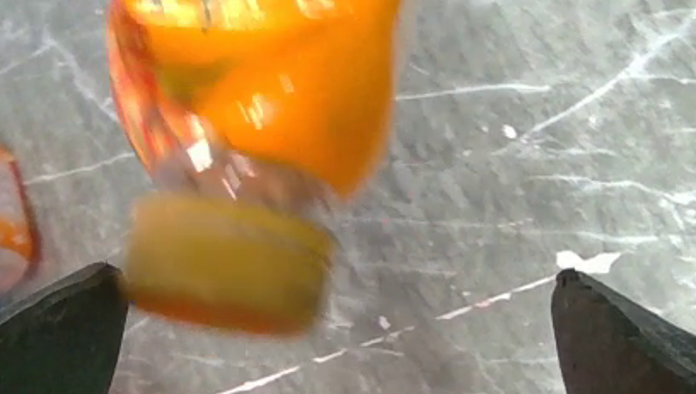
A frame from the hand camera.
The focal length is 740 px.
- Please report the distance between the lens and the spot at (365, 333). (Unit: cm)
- 47.0 centimeters.
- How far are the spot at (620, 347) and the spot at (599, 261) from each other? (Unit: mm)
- 292 millimeters.
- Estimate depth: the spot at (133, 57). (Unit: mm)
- 143 millimeters.
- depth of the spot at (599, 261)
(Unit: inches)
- 15.1 inches.
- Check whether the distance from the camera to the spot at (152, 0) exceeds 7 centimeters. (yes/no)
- Yes.
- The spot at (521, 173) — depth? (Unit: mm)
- 410 millimeters.
